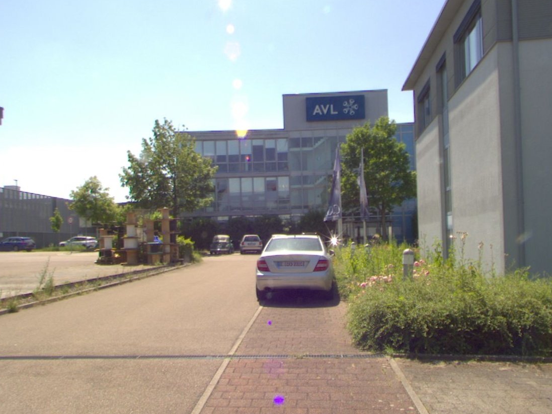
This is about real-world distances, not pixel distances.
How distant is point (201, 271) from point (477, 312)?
638 inches

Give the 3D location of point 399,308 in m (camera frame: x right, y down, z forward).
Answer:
(1.54, 1.23, 6.24)

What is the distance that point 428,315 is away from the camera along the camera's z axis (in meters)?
5.92

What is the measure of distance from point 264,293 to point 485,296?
548 cm

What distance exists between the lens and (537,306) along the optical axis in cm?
603

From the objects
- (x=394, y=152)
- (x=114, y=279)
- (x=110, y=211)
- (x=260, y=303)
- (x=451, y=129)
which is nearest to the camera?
(x=260, y=303)

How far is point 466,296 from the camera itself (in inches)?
245

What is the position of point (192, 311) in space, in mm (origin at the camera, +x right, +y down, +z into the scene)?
(-1695, 2021, 9821)

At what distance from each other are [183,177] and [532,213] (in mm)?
29588

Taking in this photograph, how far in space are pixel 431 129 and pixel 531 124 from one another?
9275 mm

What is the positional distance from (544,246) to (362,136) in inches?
1078

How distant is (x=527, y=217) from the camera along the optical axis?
13.5 metres

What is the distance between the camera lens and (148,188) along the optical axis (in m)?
38.0

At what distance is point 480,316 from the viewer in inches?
234

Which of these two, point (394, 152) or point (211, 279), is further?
point (394, 152)

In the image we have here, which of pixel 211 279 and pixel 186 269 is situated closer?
pixel 211 279

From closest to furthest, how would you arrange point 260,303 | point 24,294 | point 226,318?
point 226,318
point 260,303
point 24,294

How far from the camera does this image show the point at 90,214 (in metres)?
45.4

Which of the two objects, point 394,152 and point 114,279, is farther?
point 394,152

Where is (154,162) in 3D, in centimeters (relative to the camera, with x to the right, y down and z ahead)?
(-940, -333, 3803)

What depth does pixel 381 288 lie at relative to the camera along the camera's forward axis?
807cm

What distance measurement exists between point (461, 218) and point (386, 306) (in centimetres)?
1266

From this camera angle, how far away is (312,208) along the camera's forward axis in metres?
50.5
